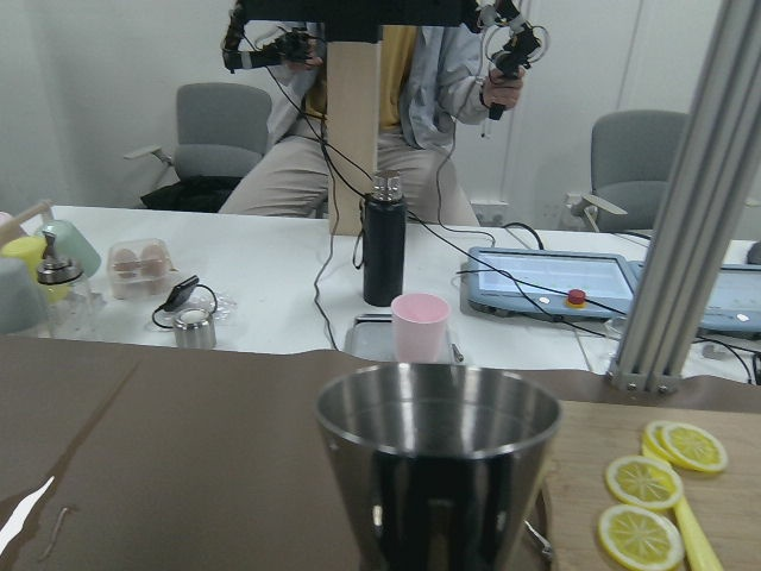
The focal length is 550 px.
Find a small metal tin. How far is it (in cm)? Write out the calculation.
Position in the image: (194, 324)
Opposite edges: (174, 328), (213, 328)
Span in pixels = 213 - 174 = 39 px
Physical span ≈ 5.4 cm
Depth = focal length × physical span / span in pixels = 550 × 5.4 / 39 = 76.2 cm
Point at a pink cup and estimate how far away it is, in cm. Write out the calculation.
Position in the image: (419, 314)
Opposite edges: (392, 327), (446, 327)
Span in pixels = 446 - 392 = 54 px
Physical span ≈ 6.7 cm
Depth = focal length × physical span / span in pixels = 550 × 6.7 / 54 = 68.2 cm
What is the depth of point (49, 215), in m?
0.849
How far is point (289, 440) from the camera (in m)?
0.522
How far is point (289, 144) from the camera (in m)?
1.509
